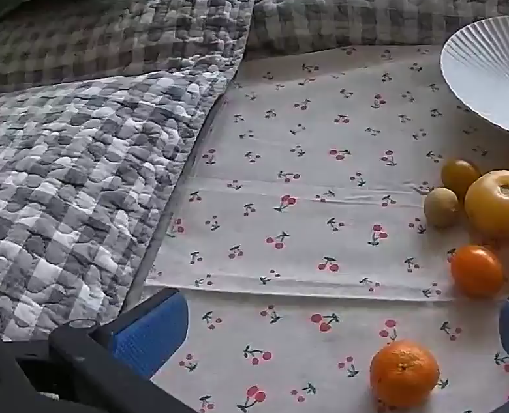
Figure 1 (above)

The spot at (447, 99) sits 41.6 cm from the camera.
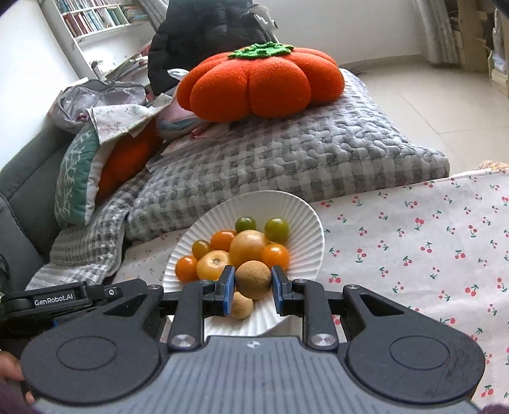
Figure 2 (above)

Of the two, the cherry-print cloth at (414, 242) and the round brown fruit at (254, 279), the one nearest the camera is the round brown fruit.
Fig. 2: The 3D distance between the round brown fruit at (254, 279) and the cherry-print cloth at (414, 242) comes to 20.7 cm.
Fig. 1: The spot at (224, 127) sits 44.5 cm from the camera.
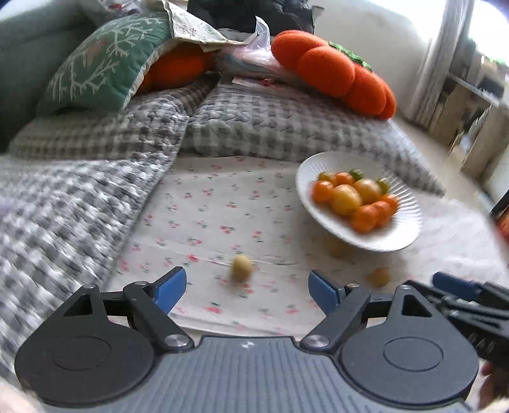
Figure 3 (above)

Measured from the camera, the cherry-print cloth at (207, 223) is 31.8 cm away.
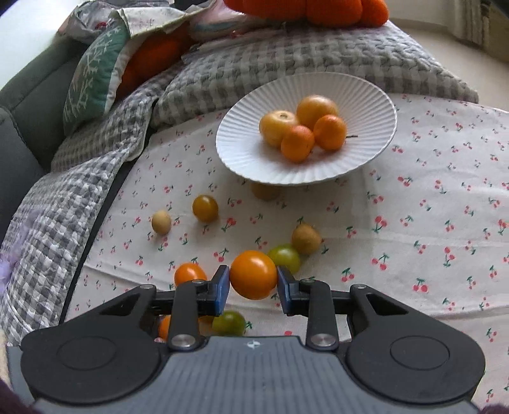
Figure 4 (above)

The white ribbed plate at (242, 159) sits 25.0 cm from the camera.
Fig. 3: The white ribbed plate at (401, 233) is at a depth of 28.9 cm.
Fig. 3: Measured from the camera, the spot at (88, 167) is 29.3 cm away.
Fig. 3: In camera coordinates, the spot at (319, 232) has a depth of 32.2 cm.
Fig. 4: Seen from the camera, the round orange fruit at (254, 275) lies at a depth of 13.2 cm.
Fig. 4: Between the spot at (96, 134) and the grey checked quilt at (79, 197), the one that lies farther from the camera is the spot at (96, 134).
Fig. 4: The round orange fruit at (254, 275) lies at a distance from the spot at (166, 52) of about 62.0 cm.
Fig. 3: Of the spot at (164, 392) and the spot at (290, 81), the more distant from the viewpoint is the spot at (290, 81).
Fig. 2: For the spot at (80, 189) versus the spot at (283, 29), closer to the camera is the spot at (80, 189).
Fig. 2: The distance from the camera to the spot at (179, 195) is 40.2 cm.
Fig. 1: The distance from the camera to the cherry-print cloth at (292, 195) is 37.3 cm.
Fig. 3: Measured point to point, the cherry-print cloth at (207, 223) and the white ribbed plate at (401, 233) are 27.8 cm apart.
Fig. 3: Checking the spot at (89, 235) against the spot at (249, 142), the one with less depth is the spot at (89, 235).
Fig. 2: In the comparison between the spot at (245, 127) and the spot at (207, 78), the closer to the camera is the spot at (207, 78).
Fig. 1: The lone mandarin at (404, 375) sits 23.4 cm from the camera.
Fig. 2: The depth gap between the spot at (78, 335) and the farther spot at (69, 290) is 8.0 cm.
